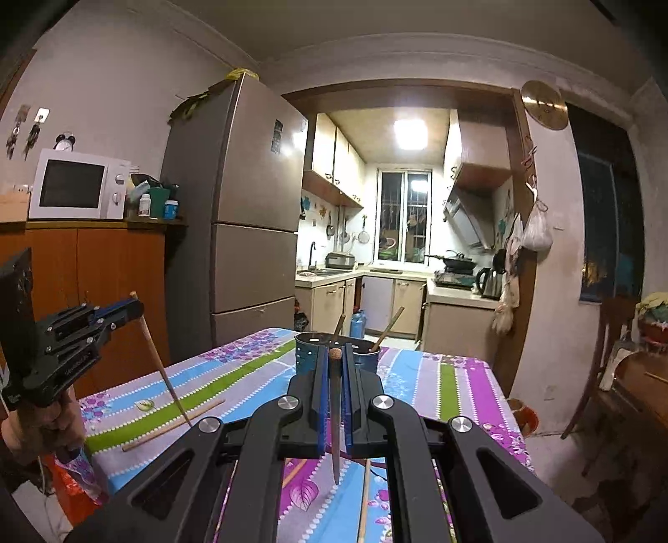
<question>By how much does the camera's distance to point [461, 278] exceed its distance to the grey fridge @ [246, 209]? Answer in metres. Leave out the unit.</question>
<answer>0.942</answer>
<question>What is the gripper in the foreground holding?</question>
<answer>A thin brown wooden stick, like a chopstick</answer>
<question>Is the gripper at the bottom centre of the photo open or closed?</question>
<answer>The gripper is closed, with its jaws brought together around a thin stick.</answer>
<question>Which is further off, point [159, 302] or point [359, 444]?</question>
<answer>point [159, 302]</answer>
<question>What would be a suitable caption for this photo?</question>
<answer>A wrist-camera view of a home dining table with a colourful striped cloth, looking towards a small kitchen.</answer>
<question>From where the camera sits, does point [251, 160] lie nearer than point [367, 322]?</question>
<answer>yes</answer>
<question>In this picture, how far from the camera is point [463, 326]? Answer in metres. Leave out the unit.</question>
<answer>1.470</answer>
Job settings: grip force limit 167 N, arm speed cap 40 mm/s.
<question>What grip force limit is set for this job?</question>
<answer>The grip force limit is set to 167 N.</answer>
